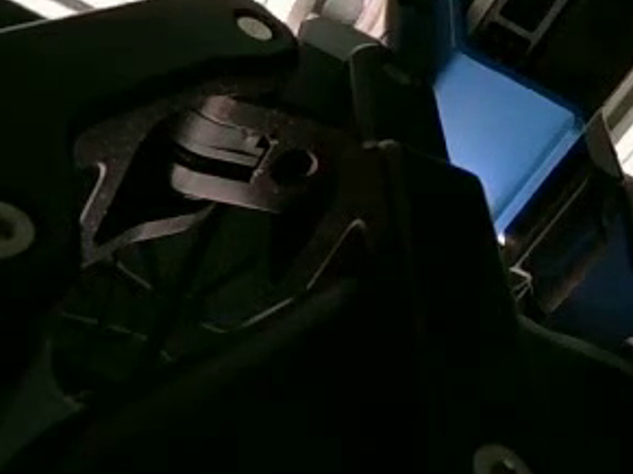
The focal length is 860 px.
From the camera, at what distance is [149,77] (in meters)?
0.093

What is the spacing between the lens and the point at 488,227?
0.303 ft

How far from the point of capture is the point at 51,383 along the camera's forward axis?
7.6 centimetres

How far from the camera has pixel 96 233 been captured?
0.100 meters

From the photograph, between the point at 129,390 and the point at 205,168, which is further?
the point at 205,168

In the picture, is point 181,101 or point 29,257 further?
point 181,101

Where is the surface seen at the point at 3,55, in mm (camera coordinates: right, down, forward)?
(-31, -18, 87)

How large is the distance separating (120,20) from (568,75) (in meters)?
0.068

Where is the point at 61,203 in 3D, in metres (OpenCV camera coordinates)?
(-0.022, -0.003, 0.077)

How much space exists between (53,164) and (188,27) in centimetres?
3.0

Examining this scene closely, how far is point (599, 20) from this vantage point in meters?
0.123

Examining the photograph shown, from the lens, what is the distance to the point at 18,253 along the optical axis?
0.235ft

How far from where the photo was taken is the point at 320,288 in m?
0.090

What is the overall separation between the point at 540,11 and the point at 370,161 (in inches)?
1.85

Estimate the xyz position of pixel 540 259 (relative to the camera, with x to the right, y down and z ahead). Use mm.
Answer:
(34, 3, 130)

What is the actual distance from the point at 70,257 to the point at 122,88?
2.4cm

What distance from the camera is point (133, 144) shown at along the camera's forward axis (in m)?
0.096

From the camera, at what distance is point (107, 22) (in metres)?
0.097

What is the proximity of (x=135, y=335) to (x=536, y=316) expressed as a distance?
1.707m

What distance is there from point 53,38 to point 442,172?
44 millimetres
